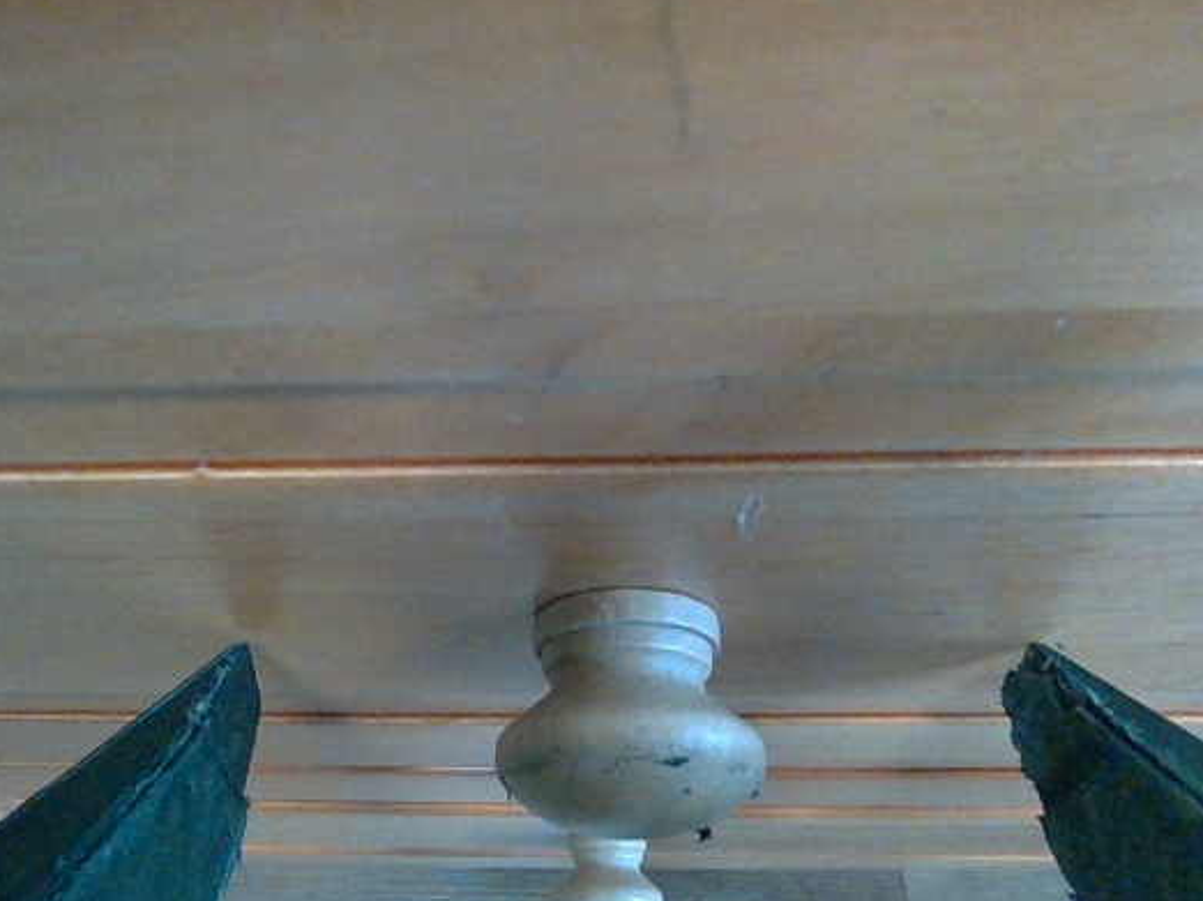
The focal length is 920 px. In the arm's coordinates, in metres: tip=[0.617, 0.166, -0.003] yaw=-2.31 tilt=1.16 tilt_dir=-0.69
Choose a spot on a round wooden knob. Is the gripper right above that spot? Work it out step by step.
Round wooden knob: at (630, 738)
Spot straight below the gripper: (616, 666)
Gap right in the picture ≈ 0.001 m
Gap up in the picture ≈ -0.015 m
Picture right, in the arm's axes = (cos(yaw), sin(yaw)) = (cos(-2.31), sin(-2.31)) = (-0.674, -0.739)
Picture up, in the arm's axes = (-sin(yaw), cos(yaw)) = (0.739, -0.674)
Move = gap right × picture right + gap up × picture up = 0.001 × (-0.674, -0.739) + (-0.015) × (0.739, -0.674) = (-0.012, 0.009) m
Target = tip + move = (0.617, 0.166) + (-0.012, 0.009) = (0.605, 0.175) m
Length of the move = √((-0.012)² + 0.009²) = 0.015 m
Lined up (within 0.02 m)? 0.015 < 0.02, so yes
